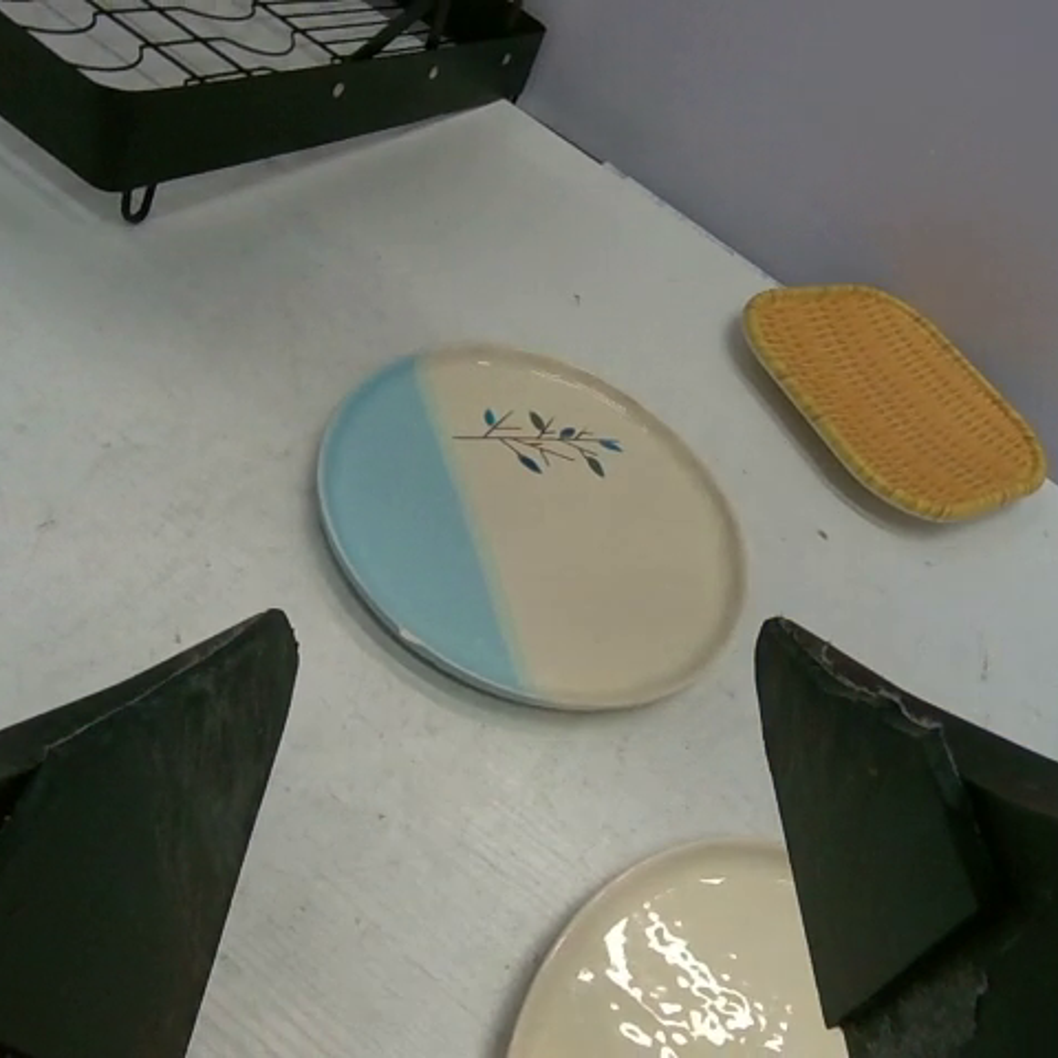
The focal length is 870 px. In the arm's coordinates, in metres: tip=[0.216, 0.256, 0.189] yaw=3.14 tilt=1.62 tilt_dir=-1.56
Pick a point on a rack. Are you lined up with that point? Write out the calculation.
Rack: at (144, 93)
Spot straight below the gripper: (349, 939)
Gap right in the image ~ -0.161 m
Gap up in the image ~ 0.316 m
Image right, in the arm's axes = (cos(yaw), sin(yaw)) = (cos(3.14), sin(3.14)) = (-1.000, 0.002)
Image up, in the arm's axes = (-sin(yaw), cos(yaw)) = (-0.002, -1.000)
Move = gap right * image right + gap up * image up = -0.161 * (-1.000, 0.002) + 0.316 * (-0.002, -1.000) = (0.160, -0.316) m
Goal = tip + move = (0.216, 0.256) + (0.160, -0.316) = (0.376, -0.060) m
Distance to move = sqrt(0.160**2 + (-0.316)**2) = 0.354 m
Lined up (within 0.02 m)? 0.354 >= 0.02, so no
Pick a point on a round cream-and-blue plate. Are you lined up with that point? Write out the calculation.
Round cream-and-blue plate: at (521, 519)
Spot straight below the gripper: (349, 939)
Gap right in the image ~ 0.046 m
Gap up in the image ~ 0.185 m
Image right, in the arm's axes = (cos(yaw), sin(yaw)) = (cos(3.14), sin(3.14)) = (-1.000, 0.002)
Image up, in the arm's axes = (-sin(yaw), cos(yaw)) = (-0.002, -1.000)
Move = gap right * image right + gap up * image up = 0.046 * (-1.000, 0.002) + 0.185 * (-0.002, -1.000) = (-0.046, -0.185) m
Goal = tip + move = (0.216, 0.256) + (-0.046, -0.185) = (0.170, 0.071) m
Distance to move = sqrt((-0.046)**2 + (-0.185)**2) = 0.191 m
Lined up (within 0.02 m)? 0.191 >= 0.02, so no
